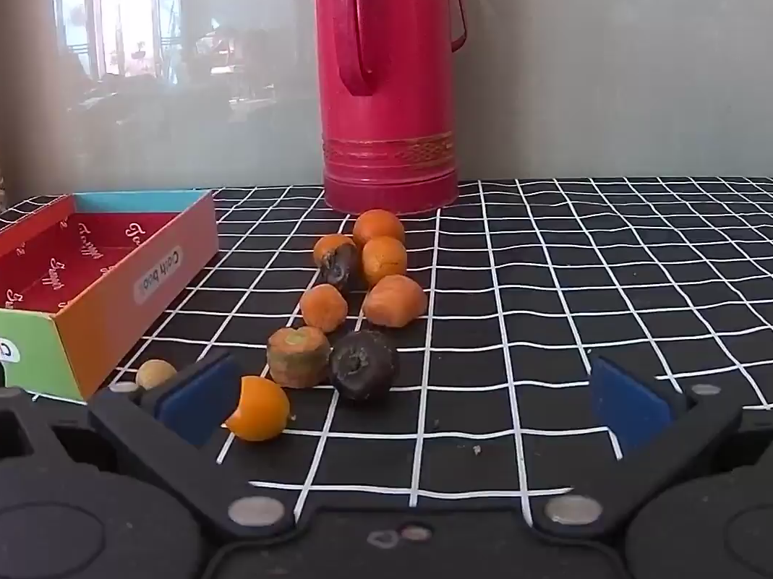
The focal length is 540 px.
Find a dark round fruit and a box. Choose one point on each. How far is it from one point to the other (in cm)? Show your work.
Dark round fruit: pixel (364, 360), depth ≈ 26.6 cm
Box: pixel (82, 318), depth ≈ 25.9 cm
Difference in the image plane ≈ 16.3 cm
Depth difference = 26.6 − 25.9 = 0.7 cm
Distance = √(difference in the image plane² + depth difference²) = √(16.3² + 0.7²) = 16.3 cm
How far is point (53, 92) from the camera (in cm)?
66.7
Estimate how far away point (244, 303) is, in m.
0.37
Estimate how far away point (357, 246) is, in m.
0.42
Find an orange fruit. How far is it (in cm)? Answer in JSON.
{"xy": [259, 415], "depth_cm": 22.8}
